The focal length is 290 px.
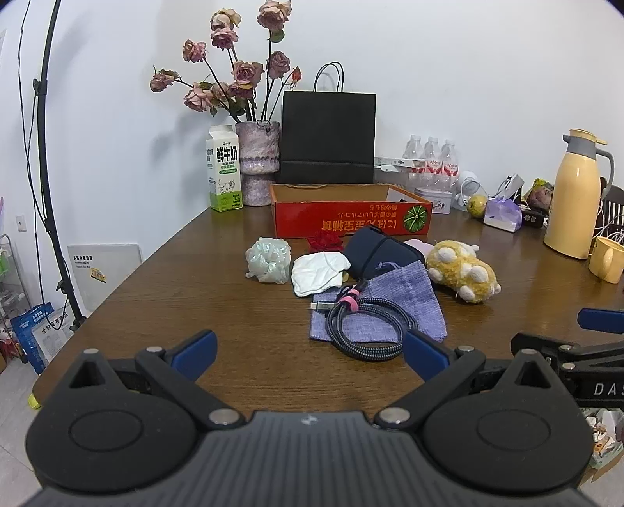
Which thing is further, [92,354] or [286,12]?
[286,12]

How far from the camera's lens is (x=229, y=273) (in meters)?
0.41

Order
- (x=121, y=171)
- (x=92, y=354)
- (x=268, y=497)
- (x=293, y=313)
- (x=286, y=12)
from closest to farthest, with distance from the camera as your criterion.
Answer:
(x=268, y=497)
(x=92, y=354)
(x=293, y=313)
(x=286, y=12)
(x=121, y=171)

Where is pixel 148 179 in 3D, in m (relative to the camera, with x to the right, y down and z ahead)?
(-0.560, -0.279, 0.868)

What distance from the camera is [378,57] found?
72.5 cm

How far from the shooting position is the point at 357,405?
0.20 meters

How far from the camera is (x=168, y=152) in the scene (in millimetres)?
835

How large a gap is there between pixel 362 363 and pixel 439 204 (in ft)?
2.19

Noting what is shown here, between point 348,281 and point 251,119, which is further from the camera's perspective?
point 251,119

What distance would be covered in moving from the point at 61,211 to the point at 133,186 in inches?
17.31

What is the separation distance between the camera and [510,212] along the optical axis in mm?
645

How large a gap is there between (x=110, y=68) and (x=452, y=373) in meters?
1.22

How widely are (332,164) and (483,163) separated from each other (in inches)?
21.90

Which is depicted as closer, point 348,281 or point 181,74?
point 348,281

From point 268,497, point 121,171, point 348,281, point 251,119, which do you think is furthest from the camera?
point 121,171

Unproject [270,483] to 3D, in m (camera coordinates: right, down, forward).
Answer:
(-0.007, 0.038, 0.039)

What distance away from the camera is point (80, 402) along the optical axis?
0.05 meters

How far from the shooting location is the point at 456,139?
2.690 ft

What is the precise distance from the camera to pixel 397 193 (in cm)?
71.7

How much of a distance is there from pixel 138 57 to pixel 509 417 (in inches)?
45.89

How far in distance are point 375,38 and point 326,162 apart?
45.8cm

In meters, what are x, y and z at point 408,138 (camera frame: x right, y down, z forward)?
(0.310, -0.384, 0.827)

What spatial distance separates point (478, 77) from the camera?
2.384 feet
